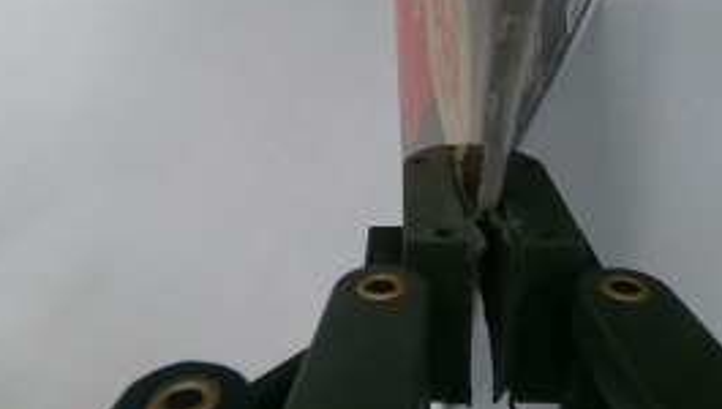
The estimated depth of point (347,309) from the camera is 0.075 m.
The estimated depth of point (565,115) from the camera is 0.226 m.
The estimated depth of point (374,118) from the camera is 0.235 m.
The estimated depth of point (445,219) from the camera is 0.091 m.
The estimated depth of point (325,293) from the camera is 0.196 m.
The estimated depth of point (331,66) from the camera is 0.254 m.
